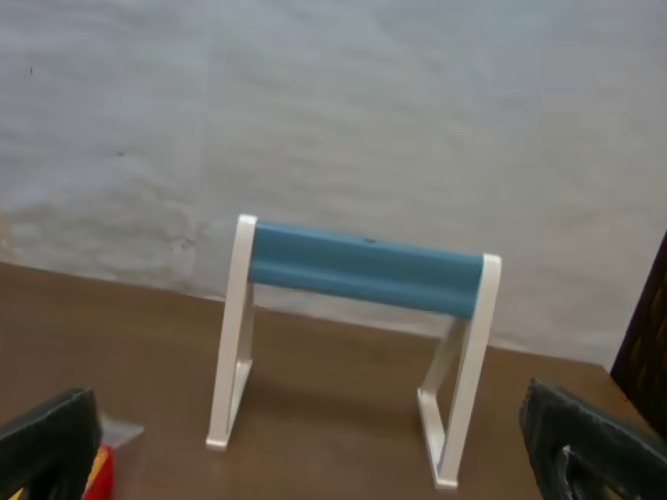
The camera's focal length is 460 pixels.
Q: Tell me the distance between the camera and pixel [389, 217]. Write numbers in words.
A: Eighty centimetres
Q: Which one is farther, camera-wise: pixel [66, 371] or pixel [585, 346]?
A: Pixel [585, 346]
Q: quick q: pixel [143, 411] farther from cam than pixel [70, 136]? Return a boolean.
A: False
